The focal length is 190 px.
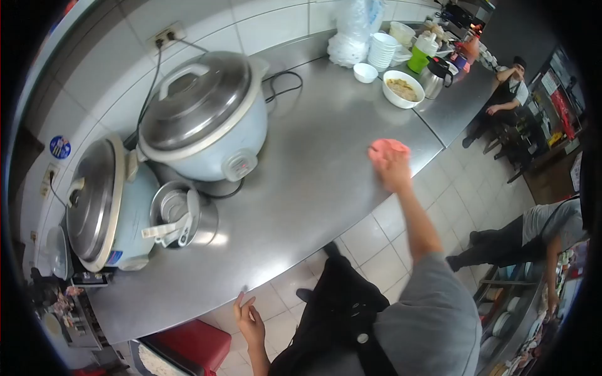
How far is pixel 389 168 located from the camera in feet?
1.818

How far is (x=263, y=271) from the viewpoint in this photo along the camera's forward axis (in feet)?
1.718

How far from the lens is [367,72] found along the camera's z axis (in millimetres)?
678

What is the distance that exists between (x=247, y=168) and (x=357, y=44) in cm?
66.2

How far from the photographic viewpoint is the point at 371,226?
1.399 metres

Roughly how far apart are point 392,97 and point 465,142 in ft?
5.906

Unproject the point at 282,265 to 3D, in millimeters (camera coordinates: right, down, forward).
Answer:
(-55, 238, 535)

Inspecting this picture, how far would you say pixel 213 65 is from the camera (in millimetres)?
378

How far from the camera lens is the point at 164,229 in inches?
17.13

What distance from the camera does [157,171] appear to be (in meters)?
0.551

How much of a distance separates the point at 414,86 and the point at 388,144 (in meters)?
0.351

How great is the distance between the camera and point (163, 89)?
1.088 feet

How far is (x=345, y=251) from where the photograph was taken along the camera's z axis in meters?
1.278

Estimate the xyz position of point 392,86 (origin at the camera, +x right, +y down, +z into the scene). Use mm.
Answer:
(381, -414, 663)

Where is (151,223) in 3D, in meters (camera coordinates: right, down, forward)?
(-0.450, 0.115, 0.442)
